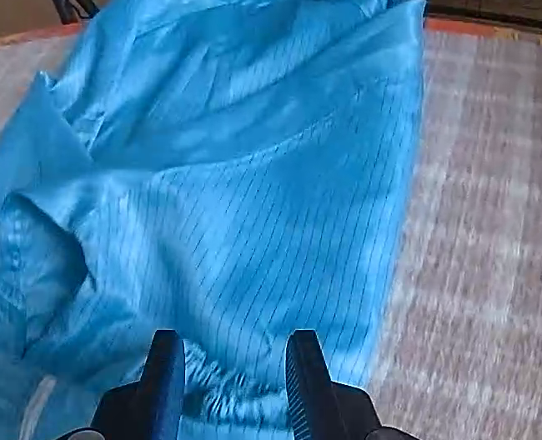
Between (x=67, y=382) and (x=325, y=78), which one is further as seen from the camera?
(x=325, y=78)

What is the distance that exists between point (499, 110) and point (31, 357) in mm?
320

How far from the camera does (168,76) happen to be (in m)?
0.375

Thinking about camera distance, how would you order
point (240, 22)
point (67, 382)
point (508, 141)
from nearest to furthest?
point (67, 382)
point (508, 141)
point (240, 22)

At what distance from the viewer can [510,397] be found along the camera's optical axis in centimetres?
20.8

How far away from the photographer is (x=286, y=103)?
1.071 ft

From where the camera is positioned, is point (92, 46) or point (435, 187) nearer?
point (435, 187)

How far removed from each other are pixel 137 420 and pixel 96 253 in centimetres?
18.5

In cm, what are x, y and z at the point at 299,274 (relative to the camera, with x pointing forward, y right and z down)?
(25.5, 1.4, 2.7)

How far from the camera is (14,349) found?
0.838 ft

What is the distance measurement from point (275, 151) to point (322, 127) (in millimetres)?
33

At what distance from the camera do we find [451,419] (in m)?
0.208

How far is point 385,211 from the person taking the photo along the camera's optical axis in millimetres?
267

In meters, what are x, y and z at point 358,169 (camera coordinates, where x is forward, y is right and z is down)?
(0.287, 0.049, -0.028)

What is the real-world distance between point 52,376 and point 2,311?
0.198ft

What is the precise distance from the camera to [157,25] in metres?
0.405

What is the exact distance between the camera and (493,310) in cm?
23.5

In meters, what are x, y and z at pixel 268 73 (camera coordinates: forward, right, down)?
(0.350, -0.001, -0.102)

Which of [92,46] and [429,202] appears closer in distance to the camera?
[429,202]

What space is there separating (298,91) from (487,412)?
0.224 meters

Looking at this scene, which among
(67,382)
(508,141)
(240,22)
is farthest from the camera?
(240,22)

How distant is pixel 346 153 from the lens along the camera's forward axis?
296mm

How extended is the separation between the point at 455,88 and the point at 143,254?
0.232 meters
